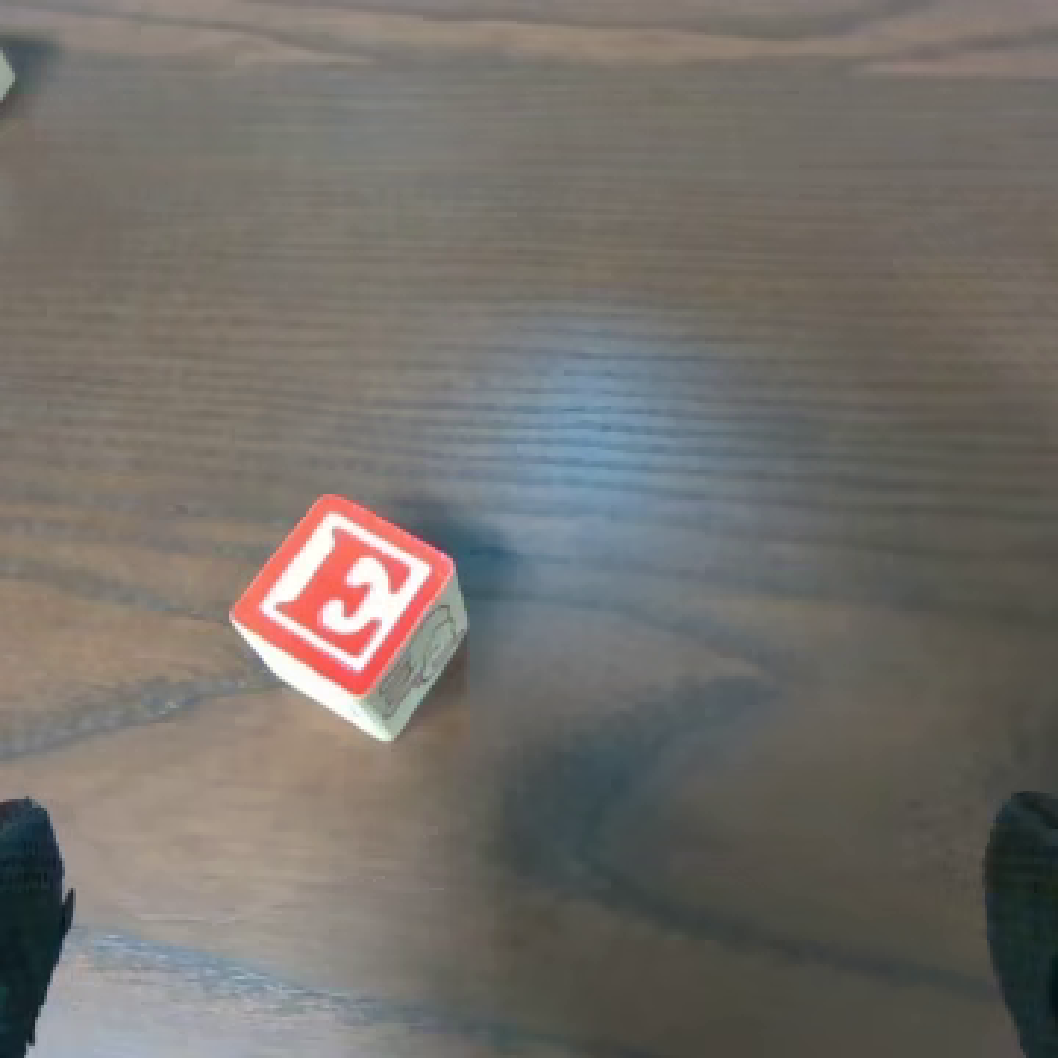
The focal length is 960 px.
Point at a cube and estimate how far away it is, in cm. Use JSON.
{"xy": [351, 606], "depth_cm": 16.7}
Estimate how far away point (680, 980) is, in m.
0.165
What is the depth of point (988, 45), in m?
0.269
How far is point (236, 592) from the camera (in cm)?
20.3
